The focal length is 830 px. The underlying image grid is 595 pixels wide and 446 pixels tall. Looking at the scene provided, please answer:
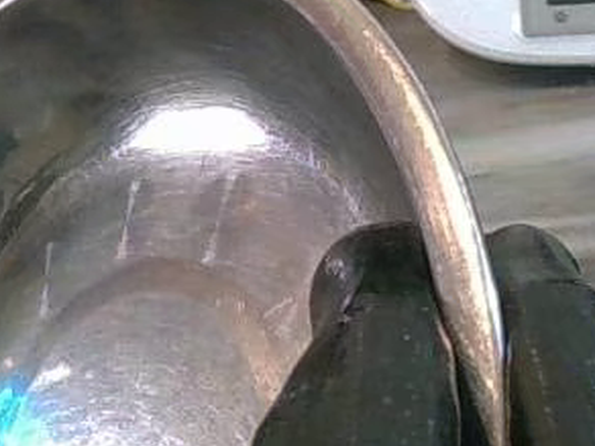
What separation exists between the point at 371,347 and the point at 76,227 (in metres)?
0.116

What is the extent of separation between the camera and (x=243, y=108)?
0.483 ft

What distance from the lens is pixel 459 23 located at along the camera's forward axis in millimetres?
450

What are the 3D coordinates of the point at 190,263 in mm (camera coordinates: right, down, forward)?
(-19, 7, 154)

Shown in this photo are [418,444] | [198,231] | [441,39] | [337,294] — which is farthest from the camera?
[441,39]

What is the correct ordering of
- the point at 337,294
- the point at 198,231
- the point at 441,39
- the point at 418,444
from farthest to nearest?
the point at 441,39, the point at 198,231, the point at 337,294, the point at 418,444

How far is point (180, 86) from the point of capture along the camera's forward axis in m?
0.152

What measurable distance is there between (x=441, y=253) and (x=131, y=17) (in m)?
0.086

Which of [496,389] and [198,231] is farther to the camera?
[198,231]

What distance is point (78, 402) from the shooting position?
160 mm

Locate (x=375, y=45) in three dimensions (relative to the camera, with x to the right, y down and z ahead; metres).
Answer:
(0.009, -0.019, 0.090)

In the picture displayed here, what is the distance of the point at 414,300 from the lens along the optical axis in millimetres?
75

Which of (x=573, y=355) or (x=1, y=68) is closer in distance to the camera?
(x=573, y=355)

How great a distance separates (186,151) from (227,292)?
29 millimetres

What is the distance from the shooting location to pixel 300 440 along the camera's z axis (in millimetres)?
62

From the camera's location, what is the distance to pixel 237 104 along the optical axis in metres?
0.147

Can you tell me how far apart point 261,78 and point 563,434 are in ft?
0.296

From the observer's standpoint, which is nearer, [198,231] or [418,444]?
[418,444]

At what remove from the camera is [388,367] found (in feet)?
0.216

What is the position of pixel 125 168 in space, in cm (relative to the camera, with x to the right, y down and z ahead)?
(-3.3, -1.1, 16.6)

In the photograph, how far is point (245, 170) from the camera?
148 millimetres

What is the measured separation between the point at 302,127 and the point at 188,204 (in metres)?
0.031
